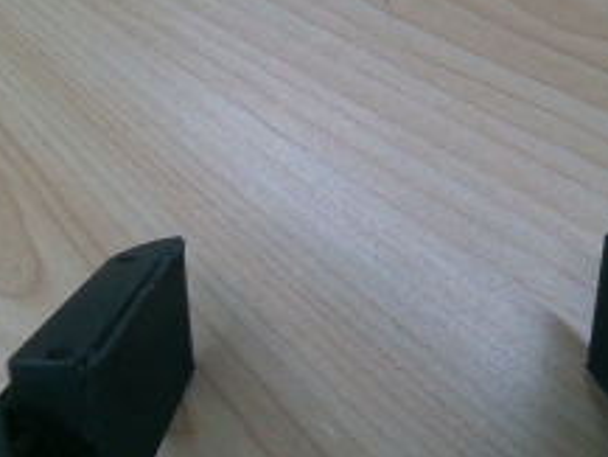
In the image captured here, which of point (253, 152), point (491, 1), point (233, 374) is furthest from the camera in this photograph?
point (491, 1)

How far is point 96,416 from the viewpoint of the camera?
0.207 feet

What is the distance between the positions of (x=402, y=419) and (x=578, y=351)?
1.32 inches

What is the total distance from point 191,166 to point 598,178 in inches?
3.29

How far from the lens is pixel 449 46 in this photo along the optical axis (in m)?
0.142

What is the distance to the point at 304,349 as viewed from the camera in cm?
10.6

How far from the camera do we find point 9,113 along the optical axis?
0.451ft

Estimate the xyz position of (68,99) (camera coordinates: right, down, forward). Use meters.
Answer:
(-0.052, -0.029, 0.139)

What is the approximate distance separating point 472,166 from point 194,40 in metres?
0.072

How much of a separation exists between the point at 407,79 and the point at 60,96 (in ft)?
0.255

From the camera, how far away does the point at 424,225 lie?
118mm

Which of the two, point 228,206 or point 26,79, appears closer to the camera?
point 228,206

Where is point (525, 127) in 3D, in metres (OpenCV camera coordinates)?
(0.048, -0.022, 0.129)

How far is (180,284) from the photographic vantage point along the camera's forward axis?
0.087 metres

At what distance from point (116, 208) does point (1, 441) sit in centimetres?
7.0

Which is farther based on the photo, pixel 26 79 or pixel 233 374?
pixel 26 79

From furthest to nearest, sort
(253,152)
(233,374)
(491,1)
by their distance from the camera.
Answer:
(491,1)
(253,152)
(233,374)

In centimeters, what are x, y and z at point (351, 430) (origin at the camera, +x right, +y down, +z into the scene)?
(0.8, 3.3, 9.9)

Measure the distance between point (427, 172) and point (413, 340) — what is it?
3.7 centimetres

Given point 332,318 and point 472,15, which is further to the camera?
point 472,15

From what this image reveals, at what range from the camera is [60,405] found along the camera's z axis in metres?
0.062

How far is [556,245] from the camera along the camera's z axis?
0.114 metres

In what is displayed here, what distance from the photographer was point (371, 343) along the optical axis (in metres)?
0.106
